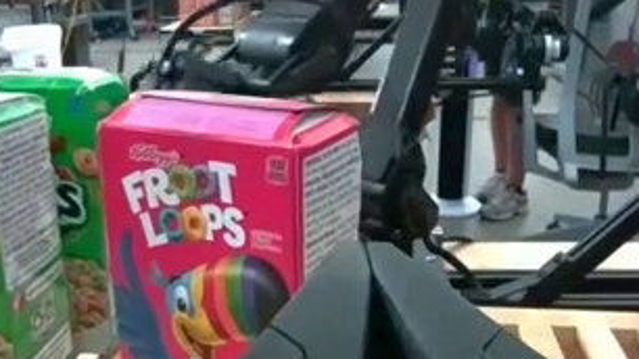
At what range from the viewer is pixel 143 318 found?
22.6 cm

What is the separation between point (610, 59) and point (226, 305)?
7.086 ft

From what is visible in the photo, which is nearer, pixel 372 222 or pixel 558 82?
pixel 372 222

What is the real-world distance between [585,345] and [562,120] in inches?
82.97

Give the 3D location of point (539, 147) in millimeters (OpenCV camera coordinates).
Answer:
(792, -119, 2444)

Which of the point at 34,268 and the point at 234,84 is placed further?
the point at 234,84

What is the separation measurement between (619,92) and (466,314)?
90.35 inches

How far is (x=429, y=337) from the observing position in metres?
0.07

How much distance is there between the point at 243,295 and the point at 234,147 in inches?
1.84

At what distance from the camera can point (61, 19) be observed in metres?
4.91

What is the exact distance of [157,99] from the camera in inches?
8.51

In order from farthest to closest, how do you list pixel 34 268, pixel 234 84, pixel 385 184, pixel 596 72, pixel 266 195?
pixel 596 72, pixel 385 184, pixel 234 84, pixel 34 268, pixel 266 195

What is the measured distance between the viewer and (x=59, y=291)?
26.4 centimetres

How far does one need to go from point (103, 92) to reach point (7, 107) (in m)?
0.05

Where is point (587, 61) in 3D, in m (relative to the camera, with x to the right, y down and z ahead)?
(0.872, -0.386, 2.197)

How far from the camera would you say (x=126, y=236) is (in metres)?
0.22

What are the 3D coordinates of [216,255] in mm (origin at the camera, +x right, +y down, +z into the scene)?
(-32, 23, 207)

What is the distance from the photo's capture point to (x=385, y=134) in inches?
23.58

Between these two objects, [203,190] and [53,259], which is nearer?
[203,190]

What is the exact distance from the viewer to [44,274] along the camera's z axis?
25.2 cm

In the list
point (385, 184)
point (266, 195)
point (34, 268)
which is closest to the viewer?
point (266, 195)

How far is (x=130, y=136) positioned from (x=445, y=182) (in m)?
2.79

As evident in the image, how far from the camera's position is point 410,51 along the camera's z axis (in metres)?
0.60
